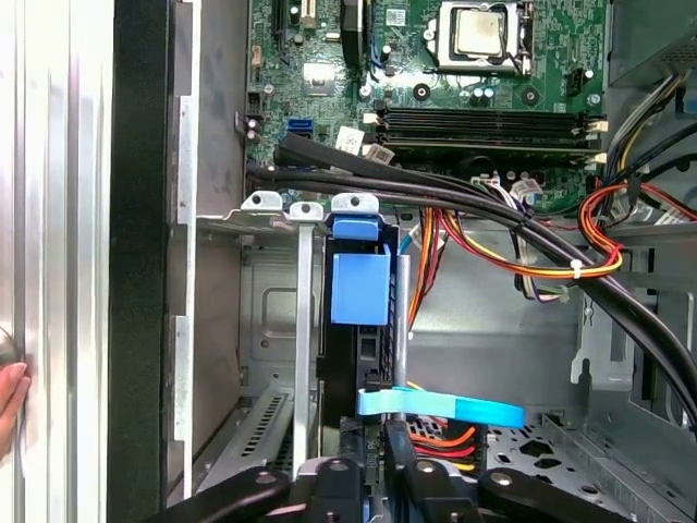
Looking at this photo, what's the depth of the surface at (529, 43), in cm?
29.1
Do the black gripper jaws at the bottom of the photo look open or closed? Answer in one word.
Closed
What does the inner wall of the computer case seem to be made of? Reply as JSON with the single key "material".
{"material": "metal"}
Tell me how far into the scene the surface at (214, 239) sits, measured from the camera. Report lengths in cm.
24.4
The surface at (454, 392) further away than the surface at (361, 369)? (Y/N)
Y
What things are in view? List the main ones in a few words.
Computer case, circuit board, cables, blue plastic parts, gripper, fingers
Guess how far the spot seen at (359, 287) is from the lens. Report lengths in cm.
15.8
